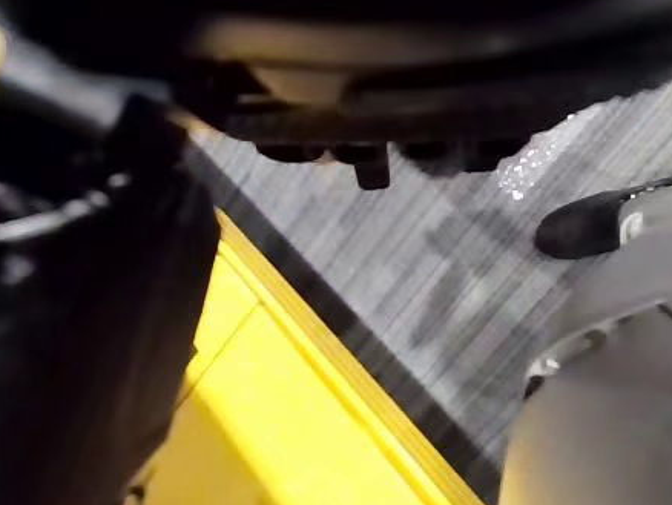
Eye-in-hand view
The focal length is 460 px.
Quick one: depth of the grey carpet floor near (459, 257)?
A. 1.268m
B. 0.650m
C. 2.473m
B

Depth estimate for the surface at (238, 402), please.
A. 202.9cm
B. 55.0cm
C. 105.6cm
B

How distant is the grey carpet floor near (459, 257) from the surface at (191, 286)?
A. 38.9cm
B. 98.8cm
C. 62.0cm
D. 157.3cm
C

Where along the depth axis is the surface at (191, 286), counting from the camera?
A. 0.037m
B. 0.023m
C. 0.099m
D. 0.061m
D

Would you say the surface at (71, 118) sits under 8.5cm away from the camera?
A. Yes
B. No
A

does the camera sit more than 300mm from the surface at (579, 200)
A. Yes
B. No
A

